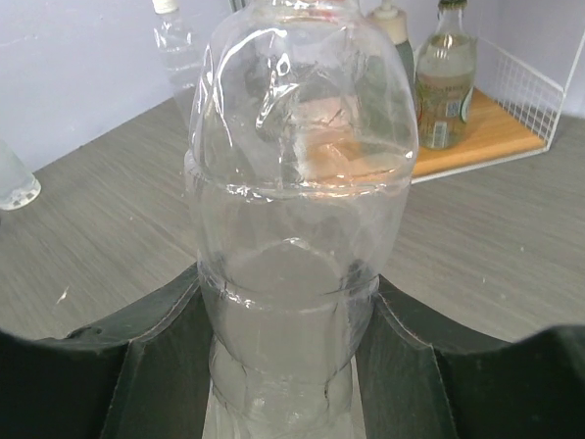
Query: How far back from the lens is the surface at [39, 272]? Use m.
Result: 0.458 m or so.
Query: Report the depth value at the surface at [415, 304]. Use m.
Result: The surface at [415, 304] sits about 0.097 m away.
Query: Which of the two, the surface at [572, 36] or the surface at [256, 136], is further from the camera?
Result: Probably the surface at [572, 36].
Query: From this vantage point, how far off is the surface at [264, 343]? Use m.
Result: I'd say 0.101 m.
